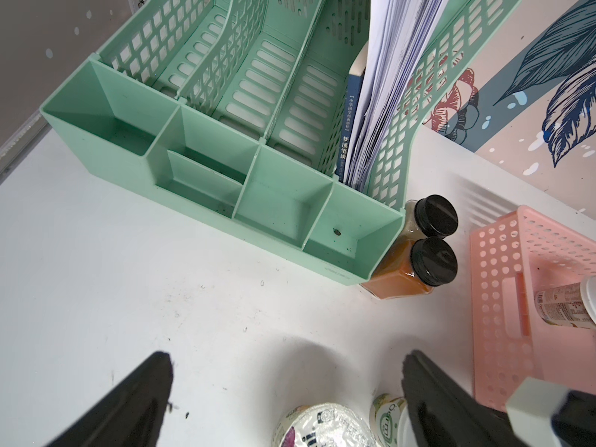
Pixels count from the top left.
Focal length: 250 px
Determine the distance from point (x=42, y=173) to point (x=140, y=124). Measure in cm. The distance separating point (x=42, y=173) and point (x=140, y=124) is roughly 10.8 centimeters.
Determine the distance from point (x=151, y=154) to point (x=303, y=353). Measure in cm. The distance separating point (x=151, y=154) and point (x=303, y=353) is roughly 23.8 centimeters.
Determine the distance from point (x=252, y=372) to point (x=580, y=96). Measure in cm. The distance separating point (x=252, y=372) and point (x=580, y=96) is roughly 58.8 centimeters.
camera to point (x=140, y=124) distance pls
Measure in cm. From the viewpoint of this photo, point (x=140, y=124) is 26.5 centimeters away.
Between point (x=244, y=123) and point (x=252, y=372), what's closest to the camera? Of point (x=244, y=123) and point (x=252, y=372), the lower depth value goes to point (x=252, y=372).
